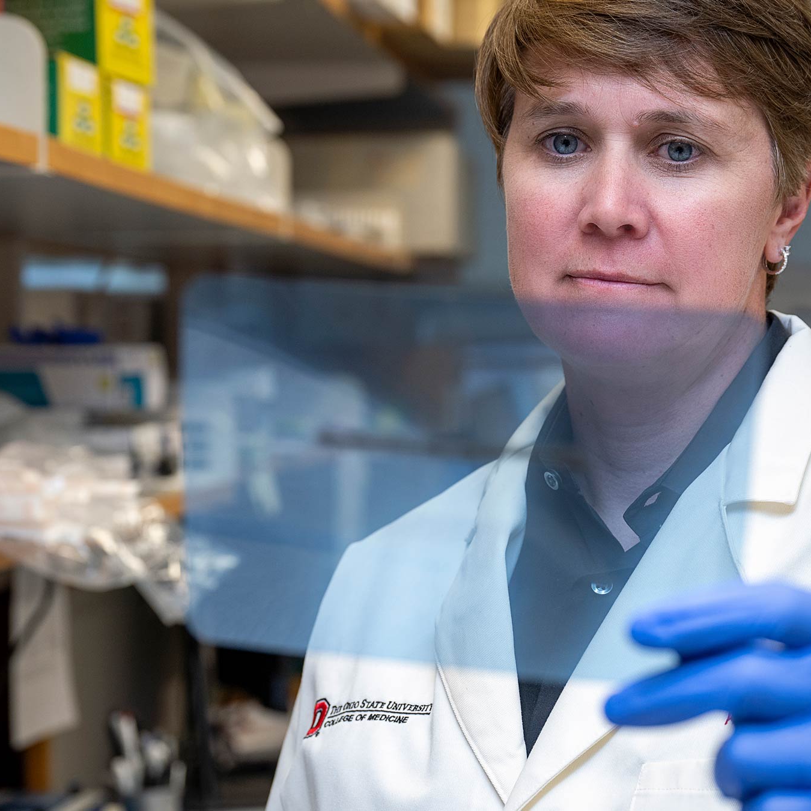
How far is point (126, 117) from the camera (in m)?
1.557
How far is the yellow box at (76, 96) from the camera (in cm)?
143.0
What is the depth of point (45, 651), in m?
1.970
